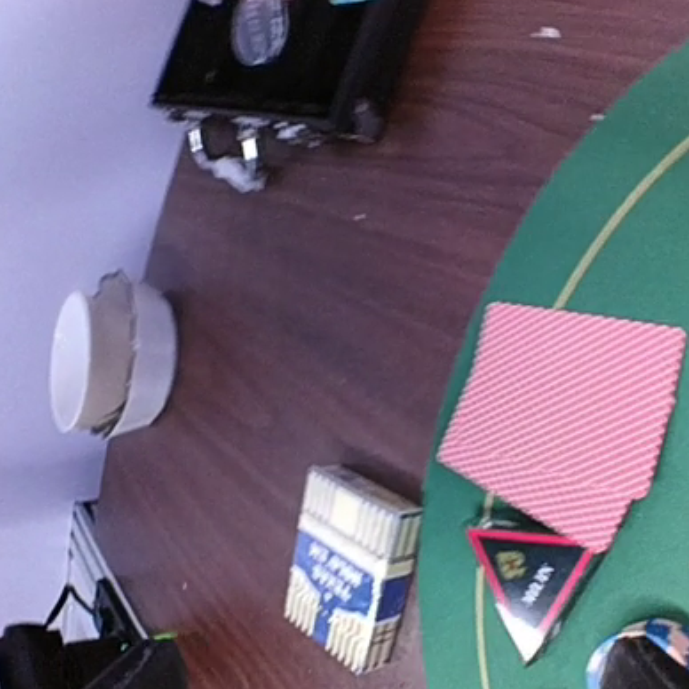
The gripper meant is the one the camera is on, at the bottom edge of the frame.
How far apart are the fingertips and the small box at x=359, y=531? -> 19.0 cm.
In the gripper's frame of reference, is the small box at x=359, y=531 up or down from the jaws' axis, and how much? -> Down by 10.1 cm.
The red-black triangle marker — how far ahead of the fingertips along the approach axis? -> 10.6 cm.
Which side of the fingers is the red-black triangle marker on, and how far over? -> Right by 5.7 cm.
